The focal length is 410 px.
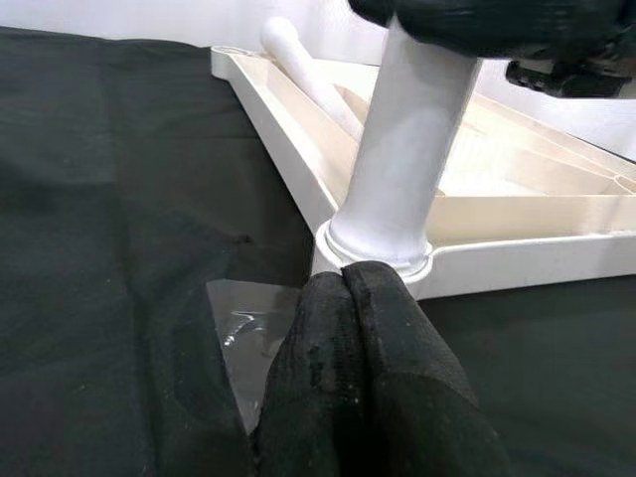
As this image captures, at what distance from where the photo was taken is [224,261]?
8.12 inches

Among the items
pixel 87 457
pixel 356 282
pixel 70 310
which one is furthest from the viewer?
pixel 70 310

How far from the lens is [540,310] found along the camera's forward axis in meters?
0.22

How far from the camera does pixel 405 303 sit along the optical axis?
0.07 m

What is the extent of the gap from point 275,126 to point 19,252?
160 millimetres

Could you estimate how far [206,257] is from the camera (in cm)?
20.7

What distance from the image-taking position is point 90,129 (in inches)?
12.05

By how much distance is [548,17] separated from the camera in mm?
95

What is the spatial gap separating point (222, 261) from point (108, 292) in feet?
0.17

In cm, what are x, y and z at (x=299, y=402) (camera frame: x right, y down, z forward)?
(-0.3, 2.5, 6.0)

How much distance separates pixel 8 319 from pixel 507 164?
379mm

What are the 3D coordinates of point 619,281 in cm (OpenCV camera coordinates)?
(20.2, 3.0, 26.9)

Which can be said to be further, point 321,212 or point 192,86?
point 192,86

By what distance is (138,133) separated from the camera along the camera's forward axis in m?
0.32

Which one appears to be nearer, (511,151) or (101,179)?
(101,179)

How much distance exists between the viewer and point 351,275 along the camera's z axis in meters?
0.09

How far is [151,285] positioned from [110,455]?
7.7cm
